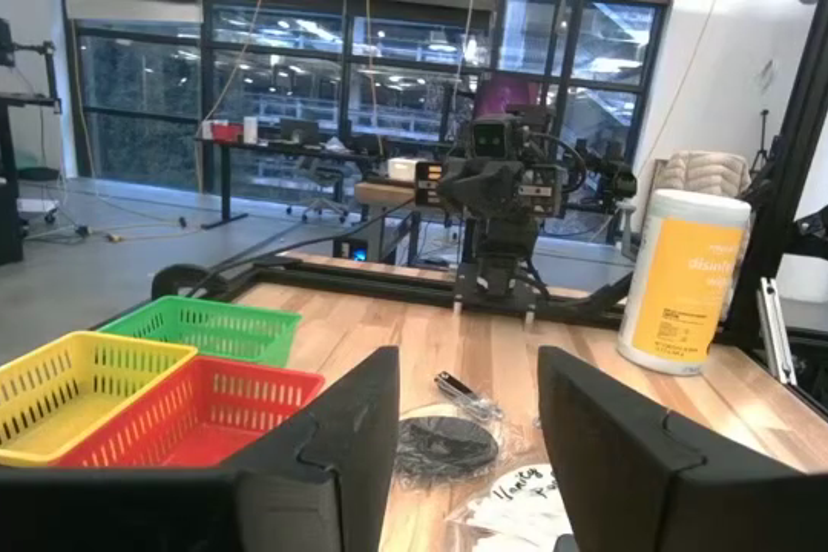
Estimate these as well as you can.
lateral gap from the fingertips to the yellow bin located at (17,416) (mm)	left 313
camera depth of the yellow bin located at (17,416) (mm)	359
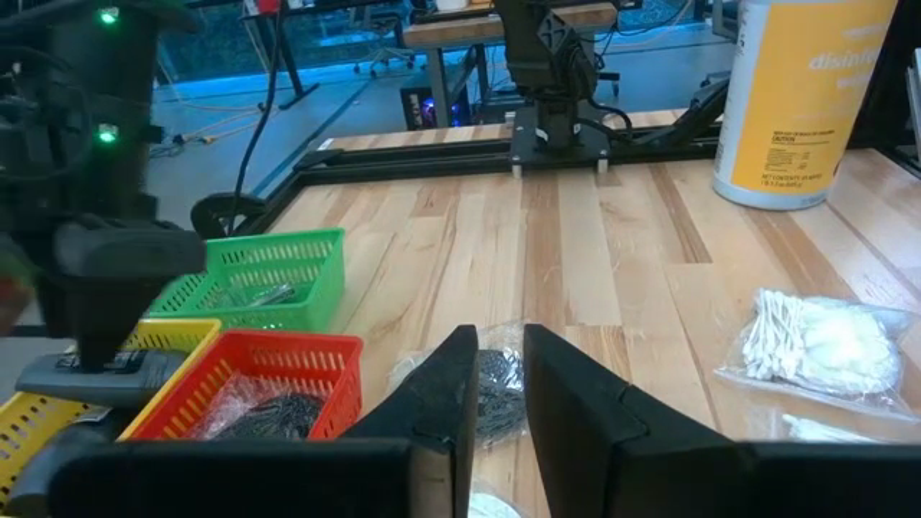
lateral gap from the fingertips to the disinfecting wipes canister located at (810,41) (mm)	right 266
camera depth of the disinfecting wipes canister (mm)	368
